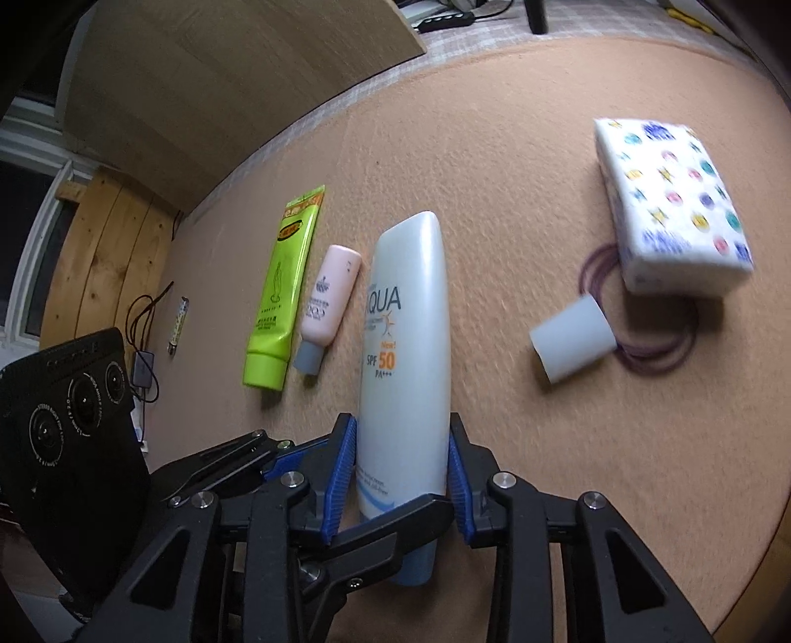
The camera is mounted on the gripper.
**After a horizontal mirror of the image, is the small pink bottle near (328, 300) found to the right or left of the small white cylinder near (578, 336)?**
right

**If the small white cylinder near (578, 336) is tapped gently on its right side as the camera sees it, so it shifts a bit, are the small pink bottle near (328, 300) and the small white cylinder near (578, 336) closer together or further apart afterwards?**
closer together

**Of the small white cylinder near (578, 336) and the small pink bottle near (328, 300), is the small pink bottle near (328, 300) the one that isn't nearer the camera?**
yes

